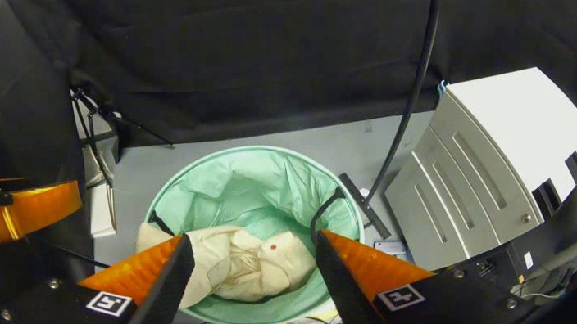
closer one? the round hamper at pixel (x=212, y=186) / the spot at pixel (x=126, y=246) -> the round hamper at pixel (x=212, y=186)
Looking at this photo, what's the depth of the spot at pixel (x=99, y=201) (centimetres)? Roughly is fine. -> 97 cm
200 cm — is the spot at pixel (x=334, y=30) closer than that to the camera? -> yes
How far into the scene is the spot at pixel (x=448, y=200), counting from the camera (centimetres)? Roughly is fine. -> 60 cm
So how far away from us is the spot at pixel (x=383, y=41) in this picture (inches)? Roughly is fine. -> 34 in
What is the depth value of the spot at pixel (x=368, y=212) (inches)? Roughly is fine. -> 38 in
